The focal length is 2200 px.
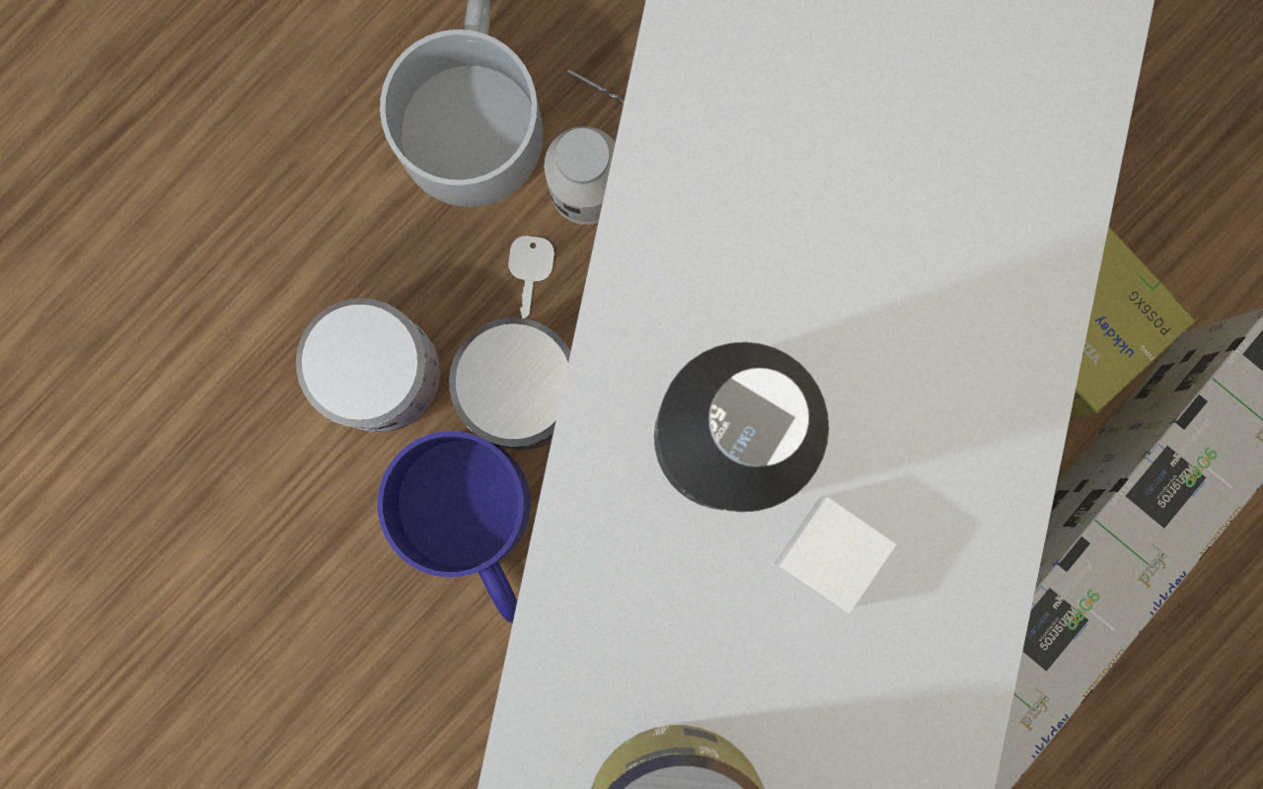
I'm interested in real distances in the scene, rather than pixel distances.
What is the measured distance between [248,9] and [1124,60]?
649 mm

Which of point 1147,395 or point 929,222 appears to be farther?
point 1147,395

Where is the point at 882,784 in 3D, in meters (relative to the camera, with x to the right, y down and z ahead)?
(0.103, 0.160, 0.905)

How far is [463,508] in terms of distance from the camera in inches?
53.60

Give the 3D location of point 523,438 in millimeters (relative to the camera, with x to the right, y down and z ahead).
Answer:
(-62, 25, 1258)

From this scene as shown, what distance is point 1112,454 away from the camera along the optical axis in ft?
4.171

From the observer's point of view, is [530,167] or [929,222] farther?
[530,167]

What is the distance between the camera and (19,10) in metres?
1.380

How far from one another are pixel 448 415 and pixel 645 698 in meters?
0.490

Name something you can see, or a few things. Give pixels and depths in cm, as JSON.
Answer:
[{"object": "mug", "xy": [463, 113], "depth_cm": 137.3}]

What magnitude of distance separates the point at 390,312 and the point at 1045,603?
0.402 metres

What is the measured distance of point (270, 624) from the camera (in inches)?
53.62

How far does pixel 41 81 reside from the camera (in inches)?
54.24

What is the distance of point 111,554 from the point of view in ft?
4.475

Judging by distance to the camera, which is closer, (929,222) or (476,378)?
(929,222)

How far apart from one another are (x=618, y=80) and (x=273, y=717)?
45.0 cm

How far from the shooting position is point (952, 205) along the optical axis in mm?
917

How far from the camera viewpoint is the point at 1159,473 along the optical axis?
117.9 centimetres
